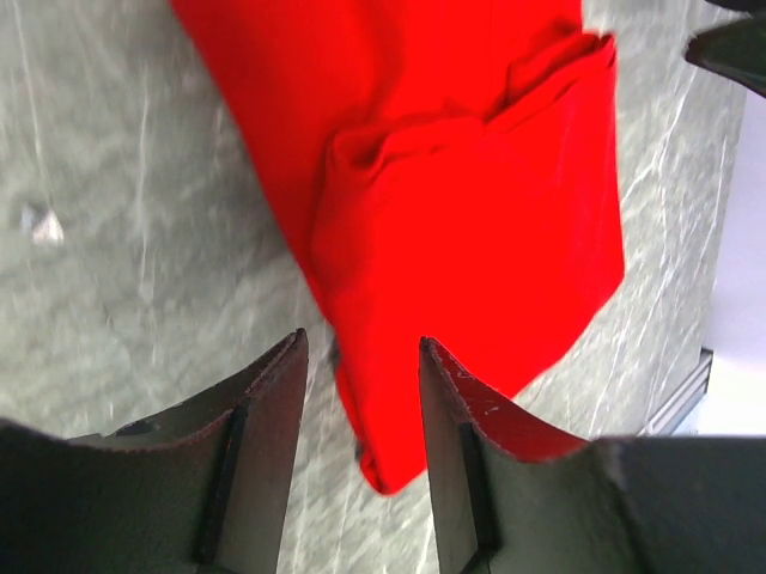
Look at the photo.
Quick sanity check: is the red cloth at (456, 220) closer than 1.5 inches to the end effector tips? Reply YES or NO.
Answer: NO
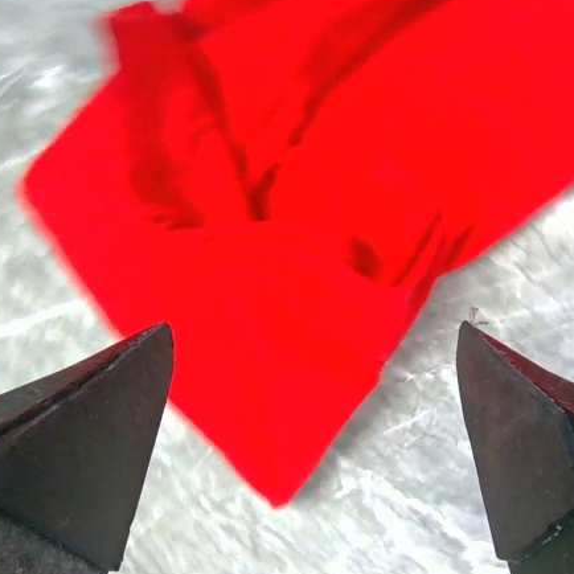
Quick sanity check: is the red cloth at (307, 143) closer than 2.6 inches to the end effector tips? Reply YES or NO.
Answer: NO
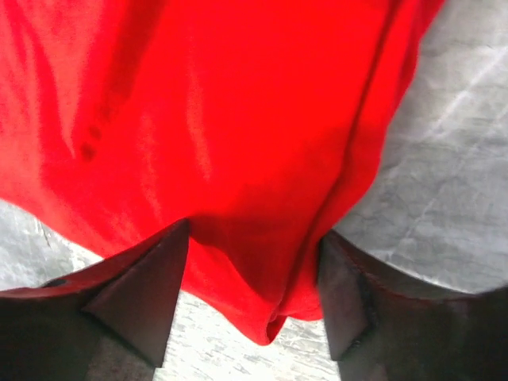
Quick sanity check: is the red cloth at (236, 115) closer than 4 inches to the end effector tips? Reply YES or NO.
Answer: YES
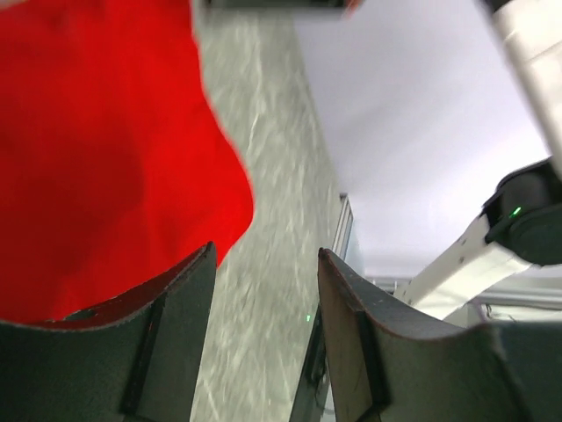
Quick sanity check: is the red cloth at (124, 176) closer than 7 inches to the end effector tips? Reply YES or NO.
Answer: YES
